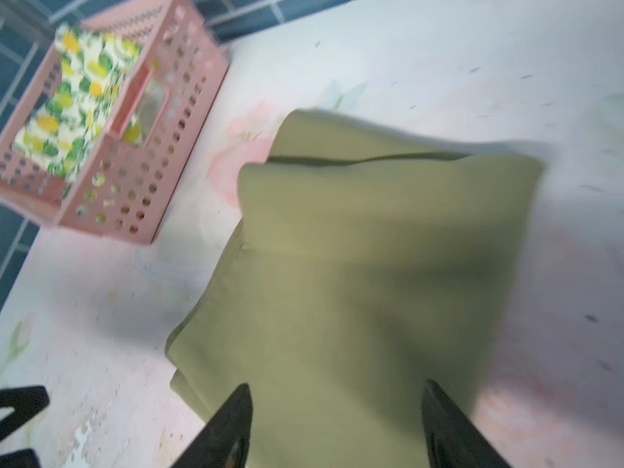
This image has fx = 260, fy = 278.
**depth from camera for point (x=603, y=406)
[a] 24.4 cm [b] 7.0 cm [c] 10.6 cm [d] 16.0 cm**
[c] 10.6 cm

**what is distance of point (x=621, y=44) to the camera
[a] 27.5 cm [b] 51.1 cm [c] 8.0 cm [d] 14.8 cm**
[d] 14.8 cm

**How far does the camera sit from point (x=521, y=93)?
[a] 3.8 cm [b] 6.2 cm [c] 10.2 cm [d] 16.7 cm**
[d] 16.7 cm

**Camera distance of point (x=290, y=106)?
[a] 40.9 cm [b] 61.6 cm [c] 27.2 cm**
[c] 27.2 cm

**Let me know how far beyond point (x=496, y=114) point (x=64, y=92) sits along the viewing direction.
[a] 43.6 cm [b] 27.9 cm [c] 68.2 cm [d] 17.8 cm**
[b] 27.9 cm

**From this vantage point, how far off is point (x=41, y=77)?
[a] 26.4 cm [b] 15.4 cm [c] 45.4 cm**
[c] 45.4 cm

